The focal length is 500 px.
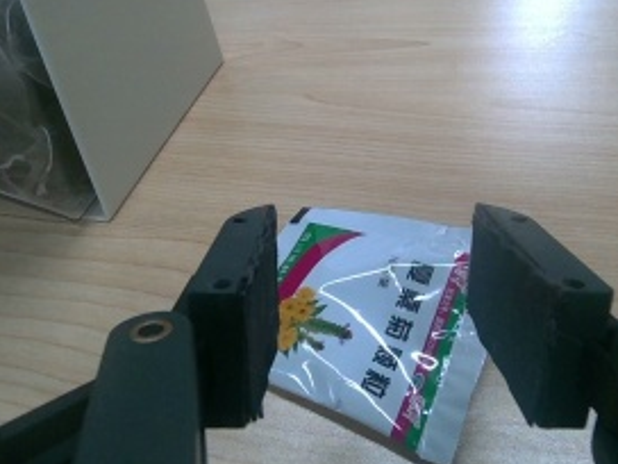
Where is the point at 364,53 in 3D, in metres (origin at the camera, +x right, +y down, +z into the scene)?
(0.031, -0.098, 0.267)

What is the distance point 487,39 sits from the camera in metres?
0.26

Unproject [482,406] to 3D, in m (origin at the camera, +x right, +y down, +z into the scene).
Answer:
(0.050, 0.049, 0.139)

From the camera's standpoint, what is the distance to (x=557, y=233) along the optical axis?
0.558ft

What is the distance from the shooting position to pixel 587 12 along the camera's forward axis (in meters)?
0.26

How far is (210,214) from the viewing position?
20.6 centimetres

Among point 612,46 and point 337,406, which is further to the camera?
point 612,46

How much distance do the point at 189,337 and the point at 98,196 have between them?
6.17 inches

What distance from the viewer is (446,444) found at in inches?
5.00

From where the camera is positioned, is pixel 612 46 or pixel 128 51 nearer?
pixel 128 51

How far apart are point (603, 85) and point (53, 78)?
0.23 m

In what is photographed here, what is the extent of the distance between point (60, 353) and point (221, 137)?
11.7cm

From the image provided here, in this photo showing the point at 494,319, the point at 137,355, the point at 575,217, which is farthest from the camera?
the point at 575,217

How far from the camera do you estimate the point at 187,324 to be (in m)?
0.07

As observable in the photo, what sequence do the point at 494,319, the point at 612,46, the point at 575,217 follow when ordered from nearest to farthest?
the point at 494,319 → the point at 575,217 → the point at 612,46

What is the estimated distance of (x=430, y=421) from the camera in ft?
0.43

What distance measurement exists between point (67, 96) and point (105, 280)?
0.07 meters

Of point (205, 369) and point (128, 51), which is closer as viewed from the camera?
point (205, 369)

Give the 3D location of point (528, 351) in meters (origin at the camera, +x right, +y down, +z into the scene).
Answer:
(0.034, 0.018, 0.075)

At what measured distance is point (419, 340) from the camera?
0.468 feet

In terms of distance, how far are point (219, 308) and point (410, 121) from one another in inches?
6.76

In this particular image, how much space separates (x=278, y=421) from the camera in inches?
5.81

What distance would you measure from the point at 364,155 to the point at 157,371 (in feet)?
0.54
